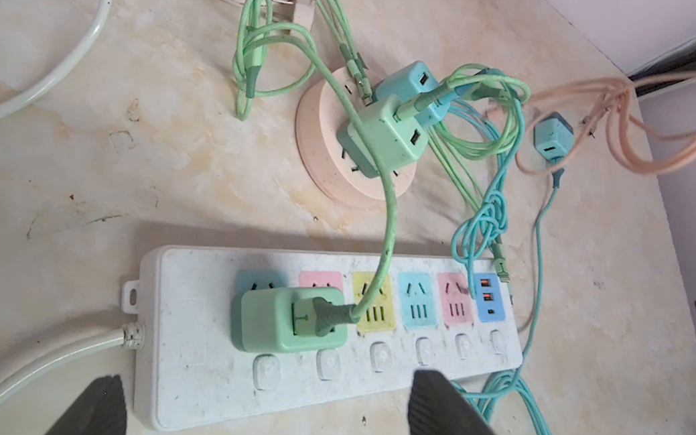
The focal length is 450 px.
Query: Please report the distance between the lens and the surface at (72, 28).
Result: I'd say 0.23 m.
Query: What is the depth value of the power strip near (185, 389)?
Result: 0.21 m.
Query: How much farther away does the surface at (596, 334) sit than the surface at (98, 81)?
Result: Close to 0.33 m.
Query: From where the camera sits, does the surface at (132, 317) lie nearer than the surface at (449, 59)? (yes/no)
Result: yes
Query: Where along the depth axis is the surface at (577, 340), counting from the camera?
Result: Around 0.53 m.
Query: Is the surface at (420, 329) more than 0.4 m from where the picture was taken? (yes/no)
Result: no
